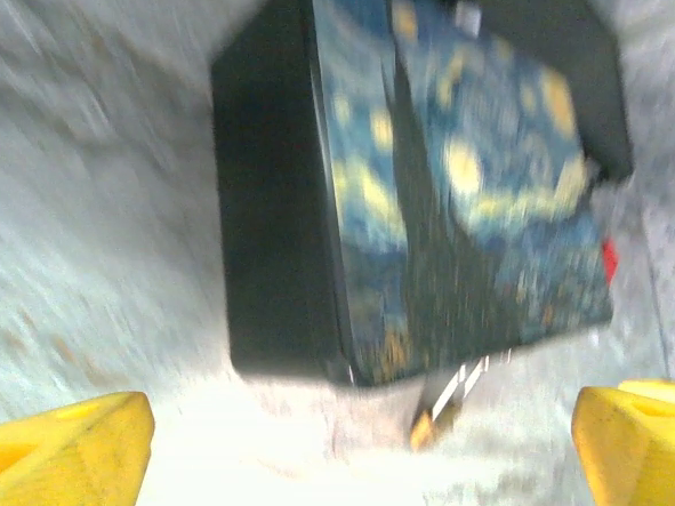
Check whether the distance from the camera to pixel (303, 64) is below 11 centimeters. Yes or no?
No
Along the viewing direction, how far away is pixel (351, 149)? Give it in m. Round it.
Looks like 0.16 meters.
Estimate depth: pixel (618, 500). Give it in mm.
Estimated at 78 millimeters.
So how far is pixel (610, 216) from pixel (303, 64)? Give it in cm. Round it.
Looks like 54 centimeters.
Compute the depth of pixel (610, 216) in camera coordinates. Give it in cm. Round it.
I'd say 56 centimeters.
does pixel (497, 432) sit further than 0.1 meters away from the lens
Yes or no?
Yes
